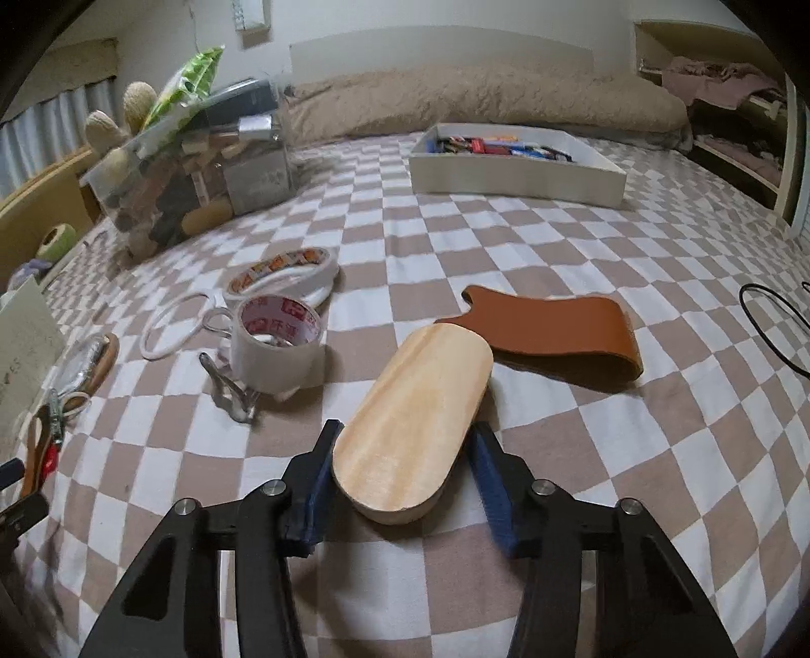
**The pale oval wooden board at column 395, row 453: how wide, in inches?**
My estimate is 1.6 in.

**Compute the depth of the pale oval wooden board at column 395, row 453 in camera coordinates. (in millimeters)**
The depth is 99 mm.

